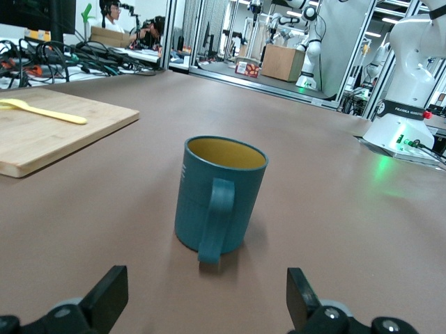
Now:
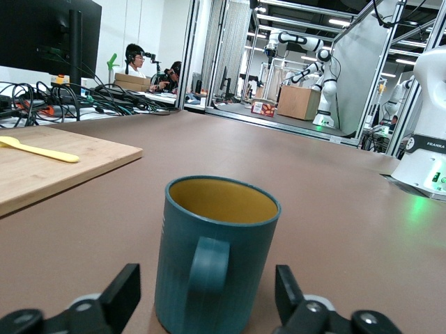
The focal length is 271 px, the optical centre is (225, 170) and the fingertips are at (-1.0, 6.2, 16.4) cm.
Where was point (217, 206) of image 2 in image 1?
[222, 158]
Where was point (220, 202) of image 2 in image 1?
[224, 155]
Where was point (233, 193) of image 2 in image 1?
[232, 149]
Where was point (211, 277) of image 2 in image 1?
[224, 203]
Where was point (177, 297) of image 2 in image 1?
[195, 221]
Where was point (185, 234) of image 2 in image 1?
[202, 177]
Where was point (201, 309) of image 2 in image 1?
[216, 224]
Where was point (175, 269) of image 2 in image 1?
[194, 202]
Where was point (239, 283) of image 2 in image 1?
[239, 211]
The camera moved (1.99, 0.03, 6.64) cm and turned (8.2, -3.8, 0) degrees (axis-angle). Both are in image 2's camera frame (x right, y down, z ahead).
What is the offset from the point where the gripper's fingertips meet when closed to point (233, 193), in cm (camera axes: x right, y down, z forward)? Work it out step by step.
Same point in image 1: (232, 149)
Lens distortion: small
Without the rotation = (232, 149) rotated by (-8.2, 3.8, 0) degrees = (250, 188)
Shift in x = 250 - 233 = 17 px
Pixels from centre = 250 - 225 = 25 px
Depth = (focal length * move right - pixels from centre * move ahead) / shift = (271 * 1.99 - 25 * 6.64) / 17 = (539.29 - 166) / 17 = 373.29 / 17 = 22.0 cm
Right of the camera = (x - centre x) * depth / focal length = (233 - 225) * 22.0 / 271 = 0.6 cm
Down from the camera = (y - centre y) * depth / focal length = (193 - 170) * 22.0 / 271 = 1.9 cm
From the fingertips = (right, down, depth) - fingertips = (0.6, 1.9, 22.0) - (-1.0, 6.2, 16.4) = (1.6, -4.3, 5.6) cm
Between the fingers? no
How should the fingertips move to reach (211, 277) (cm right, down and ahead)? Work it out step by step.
Same point in image 1: (224, 203)
Lens distortion: small
Without the rotation = (224, 203) rotated by (-8.2, 3.8, 0) degrees = (242, 243)
Shift in y = 243 - 277 = -34 px
Pixels from centre = 243 - 170 = 73 px
Depth = (focal length * move down - pixels from centre * move ahead) / shift = (271 * 0.03 - 73 * 6.64) / (-34) = (8.13 - 484.72) / (-34) = -476.59 / (-34) = 14.0 cm
Right of the camera = (x - centre x) * depth / focal length = (211 - 225) * 14.0 / 271 = -0.7 cm
Down from the camera = (y - centre y) * depth / focal length = (277 - 170) * 14.0 / 271 = 5.5 cm
From the fingertips = (right, down, depth) - fingertips = (-0.7, 5.5, 14.0) - (-1.0, 6.2, 16.4) = (0.3, -0.7, -2.4) cm
Between the fingers? yes
